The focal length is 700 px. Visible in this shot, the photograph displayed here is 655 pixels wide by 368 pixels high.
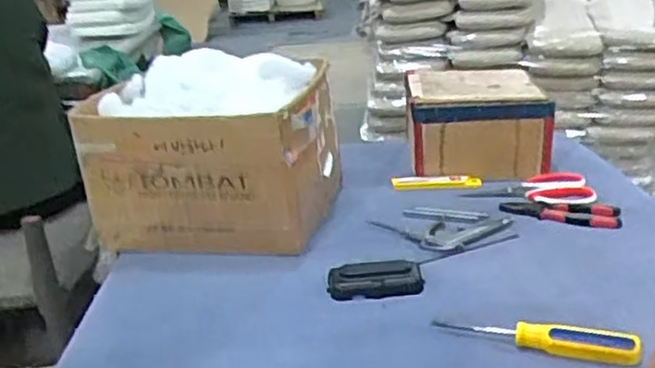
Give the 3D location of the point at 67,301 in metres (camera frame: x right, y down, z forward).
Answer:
(-0.633, 0.288, 1.707)

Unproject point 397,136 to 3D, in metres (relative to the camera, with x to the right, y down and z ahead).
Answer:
(0.203, -0.139, 2.034)

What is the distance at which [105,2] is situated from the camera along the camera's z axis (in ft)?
8.408

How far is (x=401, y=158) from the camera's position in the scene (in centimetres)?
124.2

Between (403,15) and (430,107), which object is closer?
(430,107)

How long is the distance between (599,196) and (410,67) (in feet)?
3.508

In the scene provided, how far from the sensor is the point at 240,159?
848 mm

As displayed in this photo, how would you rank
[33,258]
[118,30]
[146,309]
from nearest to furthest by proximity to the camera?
[146,309] < [33,258] < [118,30]

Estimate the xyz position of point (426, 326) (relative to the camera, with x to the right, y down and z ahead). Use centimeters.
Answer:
(10.6, 15.4, 75.1)

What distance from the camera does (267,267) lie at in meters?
0.902

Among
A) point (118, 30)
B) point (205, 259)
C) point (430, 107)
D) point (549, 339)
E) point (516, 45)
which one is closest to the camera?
point (549, 339)

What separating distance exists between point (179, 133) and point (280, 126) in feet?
0.410

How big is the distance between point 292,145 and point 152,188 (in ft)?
0.634

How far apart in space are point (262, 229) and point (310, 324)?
17.5 centimetres

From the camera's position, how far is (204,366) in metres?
0.716

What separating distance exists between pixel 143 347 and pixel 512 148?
0.650 metres

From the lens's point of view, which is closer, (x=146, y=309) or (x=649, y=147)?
(x=146, y=309)

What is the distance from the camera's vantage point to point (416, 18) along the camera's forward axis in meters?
1.945

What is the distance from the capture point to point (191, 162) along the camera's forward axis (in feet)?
2.823

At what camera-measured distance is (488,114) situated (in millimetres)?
1065

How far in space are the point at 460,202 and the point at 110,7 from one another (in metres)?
1.977

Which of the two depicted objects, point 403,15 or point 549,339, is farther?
point 403,15

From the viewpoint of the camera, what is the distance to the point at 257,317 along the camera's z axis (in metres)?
0.794
